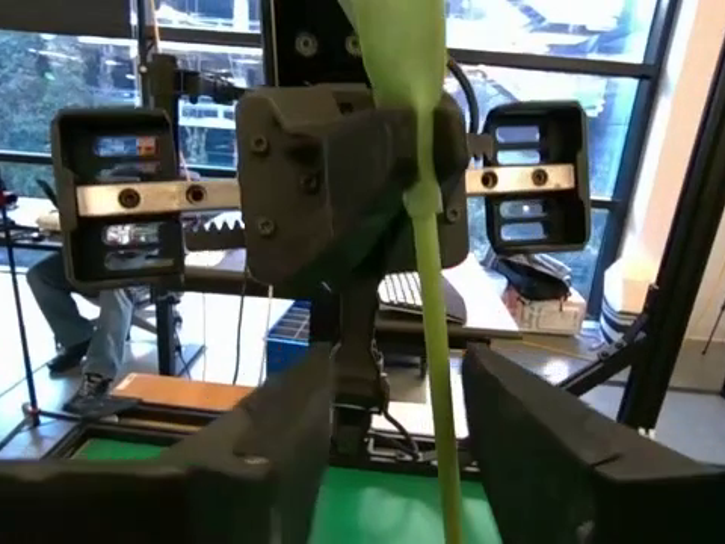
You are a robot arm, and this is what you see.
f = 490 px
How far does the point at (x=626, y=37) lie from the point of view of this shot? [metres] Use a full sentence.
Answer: The point at (x=626, y=37) is at a depth of 3.09m.
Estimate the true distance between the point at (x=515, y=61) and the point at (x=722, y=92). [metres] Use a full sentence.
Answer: The 3D distance between the point at (x=515, y=61) and the point at (x=722, y=92) comes to 2.93m.
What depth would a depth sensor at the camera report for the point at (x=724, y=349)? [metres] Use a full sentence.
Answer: The scene depth at the point at (x=724, y=349) is 3.08m.
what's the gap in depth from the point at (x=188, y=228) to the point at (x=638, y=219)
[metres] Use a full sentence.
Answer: The depth offset of the point at (x=638, y=219) relative to the point at (x=188, y=228) is 2.92m.
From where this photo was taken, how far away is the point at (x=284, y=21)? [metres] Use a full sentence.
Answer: The camera is separated from the point at (x=284, y=21) by 0.17m.
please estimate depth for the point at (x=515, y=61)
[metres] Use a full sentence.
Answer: The range from the camera to the point at (x=515, y=61) is 3.12m.
